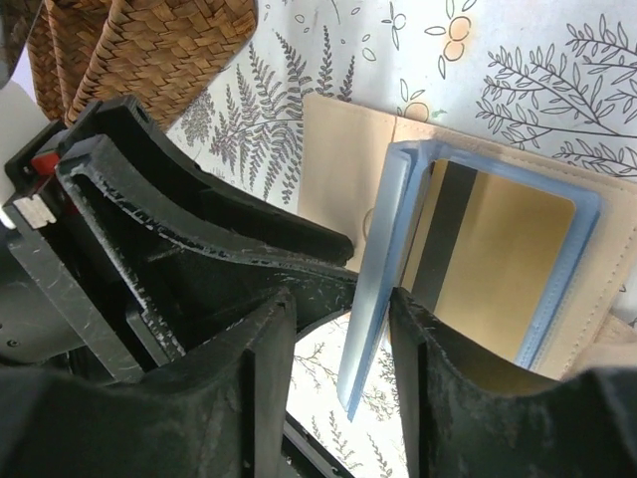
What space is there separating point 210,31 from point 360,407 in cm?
23.2

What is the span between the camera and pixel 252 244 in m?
0.162

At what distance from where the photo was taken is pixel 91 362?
0.568 ft

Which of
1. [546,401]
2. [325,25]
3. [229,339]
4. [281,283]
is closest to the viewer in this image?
[546,401]

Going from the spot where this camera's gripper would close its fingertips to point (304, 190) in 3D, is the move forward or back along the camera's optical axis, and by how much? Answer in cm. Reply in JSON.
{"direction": "forward", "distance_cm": 9.7}

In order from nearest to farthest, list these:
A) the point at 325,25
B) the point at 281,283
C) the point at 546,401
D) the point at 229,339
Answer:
the point at 546,401 → the point at 229,339 → the point at 281,283 → the point at 325,25

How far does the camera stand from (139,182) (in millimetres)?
137

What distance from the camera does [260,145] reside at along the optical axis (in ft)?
0.908

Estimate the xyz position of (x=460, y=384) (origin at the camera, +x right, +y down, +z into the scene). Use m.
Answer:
(0.022, 0.023, 0.066)

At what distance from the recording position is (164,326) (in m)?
0.148

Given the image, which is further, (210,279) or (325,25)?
(325,25)

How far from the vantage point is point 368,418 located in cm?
22.5

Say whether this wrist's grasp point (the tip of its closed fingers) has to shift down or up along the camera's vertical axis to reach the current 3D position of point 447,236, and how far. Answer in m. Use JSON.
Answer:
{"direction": "up", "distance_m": 0.021}

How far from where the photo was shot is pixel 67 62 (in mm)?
334

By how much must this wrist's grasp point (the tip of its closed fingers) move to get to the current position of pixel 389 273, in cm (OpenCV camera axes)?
(1.6, -0.8, -0.3)

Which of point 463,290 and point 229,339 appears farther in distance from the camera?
point 463,290

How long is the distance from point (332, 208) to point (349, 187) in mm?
17

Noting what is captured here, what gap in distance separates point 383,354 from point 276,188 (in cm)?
12.0

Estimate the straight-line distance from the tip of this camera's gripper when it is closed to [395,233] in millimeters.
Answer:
29

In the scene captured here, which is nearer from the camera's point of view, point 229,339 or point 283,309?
point 229,339

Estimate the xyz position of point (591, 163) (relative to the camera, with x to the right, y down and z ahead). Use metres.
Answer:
(0.088, -0.024, 0.132)

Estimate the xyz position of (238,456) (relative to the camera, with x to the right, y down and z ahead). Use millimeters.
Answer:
(-13, 36, 72)

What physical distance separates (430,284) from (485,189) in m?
0.044

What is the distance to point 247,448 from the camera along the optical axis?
0.078m

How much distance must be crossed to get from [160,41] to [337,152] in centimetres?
13.0

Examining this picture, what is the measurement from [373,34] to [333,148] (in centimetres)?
5.7

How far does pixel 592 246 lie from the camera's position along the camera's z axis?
0.135 metres
